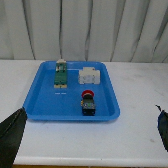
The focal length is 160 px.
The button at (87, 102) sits 14.5 inches from the gripper's fingertips.
